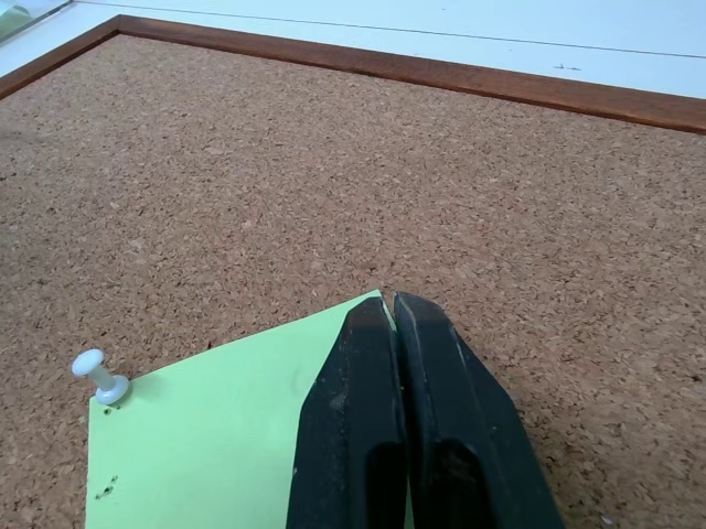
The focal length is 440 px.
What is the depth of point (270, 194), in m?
0.148
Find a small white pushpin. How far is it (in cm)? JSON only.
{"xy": [114, 386], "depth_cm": 10.4}
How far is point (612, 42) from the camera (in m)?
0.208
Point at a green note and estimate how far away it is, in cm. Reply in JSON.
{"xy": [194, 452], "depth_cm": 9.5}
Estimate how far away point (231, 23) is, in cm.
27.6
